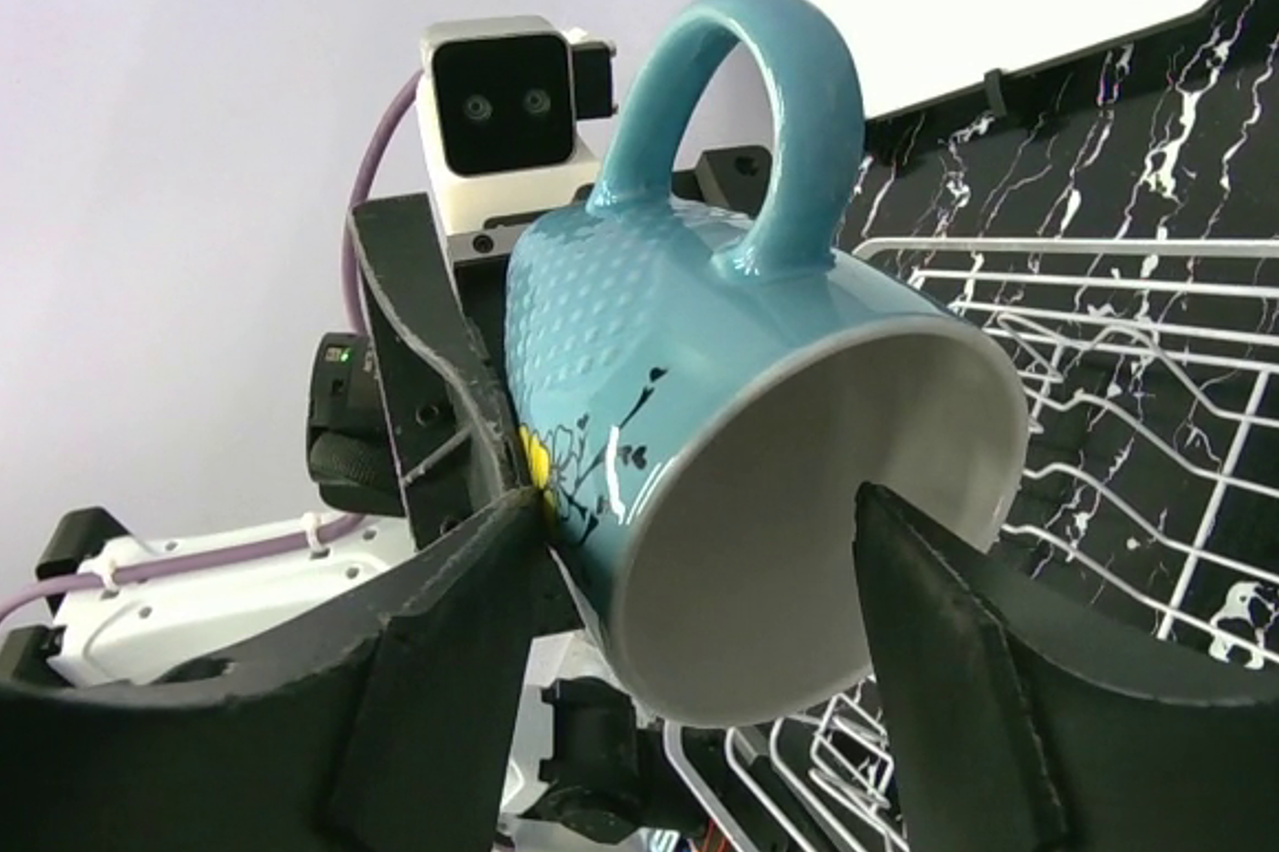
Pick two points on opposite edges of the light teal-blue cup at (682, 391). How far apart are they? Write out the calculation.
Physical size ≈ 6.8 cm
Edge pixels: (530, 470), (894, 282)
Size in pixels = √((894 − 530)² + (470 − 282)²) = 410 px
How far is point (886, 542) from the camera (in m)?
0.121
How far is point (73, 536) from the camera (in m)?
0.395
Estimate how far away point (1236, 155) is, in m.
0.431
